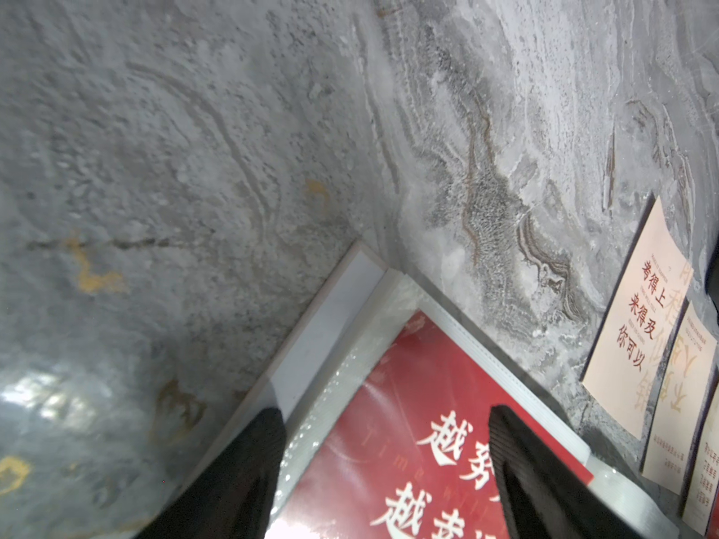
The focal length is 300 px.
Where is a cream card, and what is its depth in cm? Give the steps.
Position in the image: (657, 276)
Edges: (610, 414), (668, 231)
Apparent size = √((668 - 610)² + (414 - 231)²) = 192 px
Physical size ≈ 14.1 cm
Depth = focal length · physical size / apparent size = 300 · 14.1 / 192 = 22.0 cm
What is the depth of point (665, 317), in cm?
24.2
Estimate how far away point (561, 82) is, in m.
0.16
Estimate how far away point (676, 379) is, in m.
0.27
